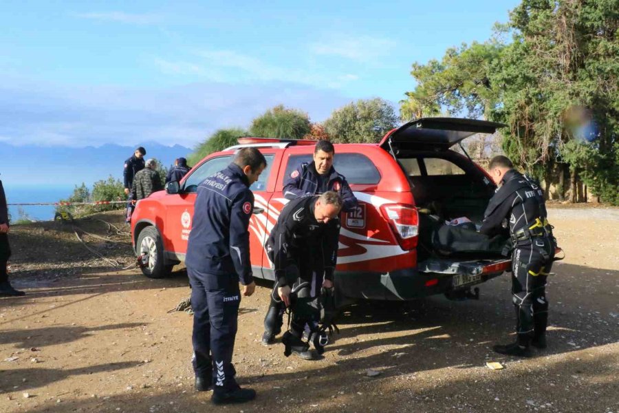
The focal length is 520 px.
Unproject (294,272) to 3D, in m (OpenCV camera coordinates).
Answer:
(-0.12, 0.52, 4.08)

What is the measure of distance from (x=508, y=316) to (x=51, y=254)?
24.5ft

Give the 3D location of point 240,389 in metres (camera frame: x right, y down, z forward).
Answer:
(-0.49, 1.30, 3.65)

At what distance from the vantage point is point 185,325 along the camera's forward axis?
5363 millimetres

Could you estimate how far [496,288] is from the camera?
691 centimetres

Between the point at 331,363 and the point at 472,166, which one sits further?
the point at 472,166

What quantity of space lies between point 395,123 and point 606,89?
49.4 feet

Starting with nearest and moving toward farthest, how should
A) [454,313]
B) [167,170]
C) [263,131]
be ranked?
[454,313] → [167,170] → [263,131]

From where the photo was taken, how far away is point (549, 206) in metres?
18.9

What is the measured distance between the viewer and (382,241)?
4492 mm

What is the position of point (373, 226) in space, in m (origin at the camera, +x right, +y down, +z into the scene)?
(0.57, 0.17, 4.55)

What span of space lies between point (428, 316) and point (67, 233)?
24.8 ft

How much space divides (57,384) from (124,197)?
1261 cm

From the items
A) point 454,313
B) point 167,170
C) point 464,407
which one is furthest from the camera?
point 167,170

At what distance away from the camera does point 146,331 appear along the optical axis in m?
5.21

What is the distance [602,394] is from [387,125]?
2860cm

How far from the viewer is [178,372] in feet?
13.7

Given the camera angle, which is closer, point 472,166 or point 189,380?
point 189,380

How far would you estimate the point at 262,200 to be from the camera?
17.9 feet

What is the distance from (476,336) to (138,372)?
3.14 metres

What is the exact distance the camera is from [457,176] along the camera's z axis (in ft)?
19.9

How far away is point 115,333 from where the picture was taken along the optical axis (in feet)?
17.0

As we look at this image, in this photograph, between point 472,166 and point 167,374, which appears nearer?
point 167,374
